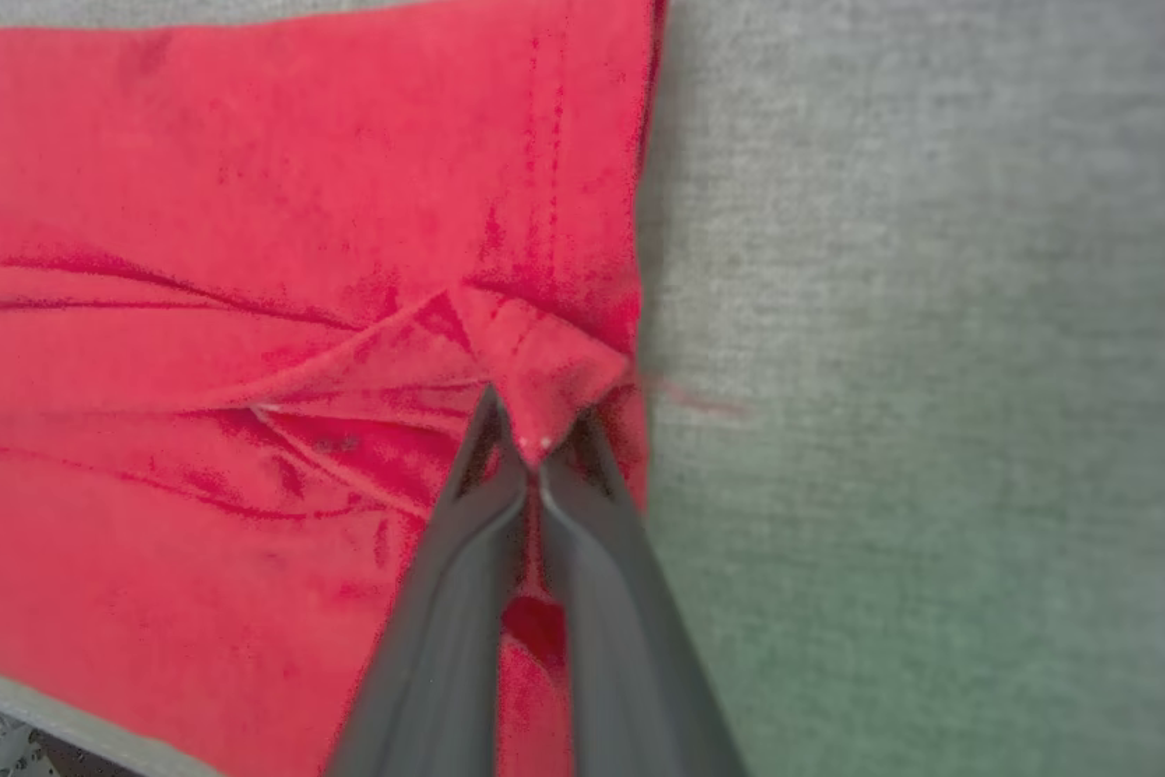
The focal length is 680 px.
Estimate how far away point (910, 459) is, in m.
0.09
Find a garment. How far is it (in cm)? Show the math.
Pixel: (125, 211)
Edge pixels: (150, 30), (150, 738)
Size in the image = 738 - 30 = 708 px
True size ≈ 14.3 cm
Depth = focal length * true size / size in the image = 680 * 14.3 / 708 = 13.7 cm
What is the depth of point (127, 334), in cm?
12.8
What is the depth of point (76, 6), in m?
0.14
